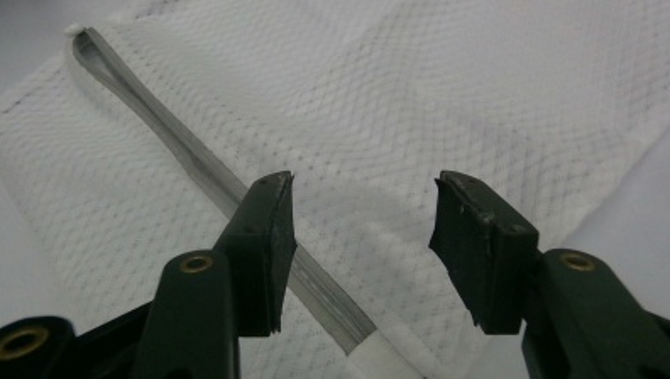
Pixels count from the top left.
ok so pixel (293, 14) and pixel (609, 56), which one is further away from the camera in this shot
pixel (293, 14)
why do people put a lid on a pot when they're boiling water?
the lid keeps the heat in so the water boils faster.
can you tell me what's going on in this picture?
a black two-fingered gripper is open above some white material, with a long grey strip lying diagonally across it.
what is distance of the spot at pixel (180, 151) to the camera
7.6 inches
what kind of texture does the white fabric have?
a mesh-like grid of tiny holes
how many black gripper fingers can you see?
there are two black gripper fingers.
